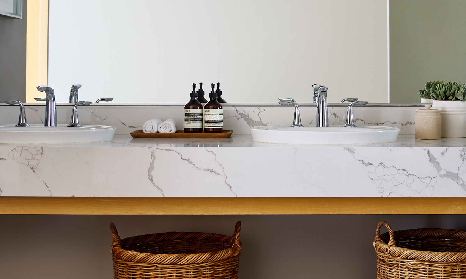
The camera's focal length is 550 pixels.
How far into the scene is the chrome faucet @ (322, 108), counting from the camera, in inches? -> 90.5 inches
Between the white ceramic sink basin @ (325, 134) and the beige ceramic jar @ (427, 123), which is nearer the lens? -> the white ceramic sink basin
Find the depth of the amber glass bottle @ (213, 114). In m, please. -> 2.288 metres
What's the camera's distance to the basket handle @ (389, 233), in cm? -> 206.8 centimetres
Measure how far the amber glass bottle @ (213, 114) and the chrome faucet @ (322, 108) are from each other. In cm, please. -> 45.4 centimetres
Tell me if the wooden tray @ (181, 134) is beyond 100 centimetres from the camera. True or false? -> true
